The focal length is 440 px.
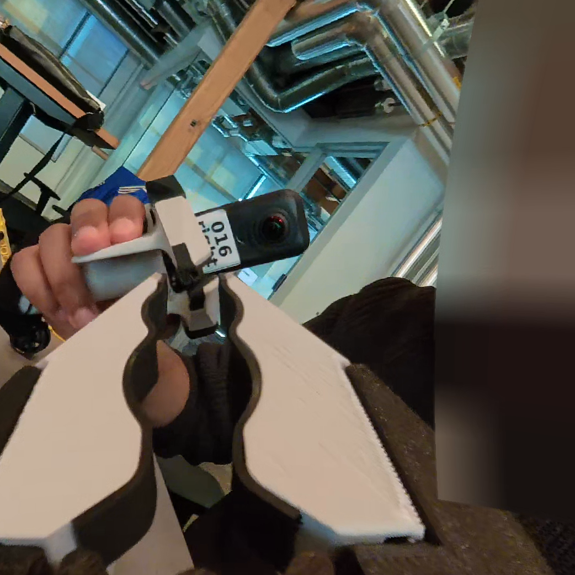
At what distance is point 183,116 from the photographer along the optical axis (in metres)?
2.848

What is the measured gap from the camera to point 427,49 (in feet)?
8.918

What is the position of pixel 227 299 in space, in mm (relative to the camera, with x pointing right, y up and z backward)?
(-18, -4, -124)

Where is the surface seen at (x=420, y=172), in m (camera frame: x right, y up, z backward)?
(0.902, 0.814, -3.615)

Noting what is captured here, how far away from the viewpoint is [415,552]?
64 mm

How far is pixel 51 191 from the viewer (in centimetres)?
241.0

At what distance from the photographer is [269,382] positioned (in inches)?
3.57

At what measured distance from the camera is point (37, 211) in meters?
2.377

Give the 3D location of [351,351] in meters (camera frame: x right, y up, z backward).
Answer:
(0.051, -0.059, -0.414)

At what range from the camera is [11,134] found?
87.29 inches

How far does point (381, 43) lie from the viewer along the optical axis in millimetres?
2839

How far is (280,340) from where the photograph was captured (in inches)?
4.08
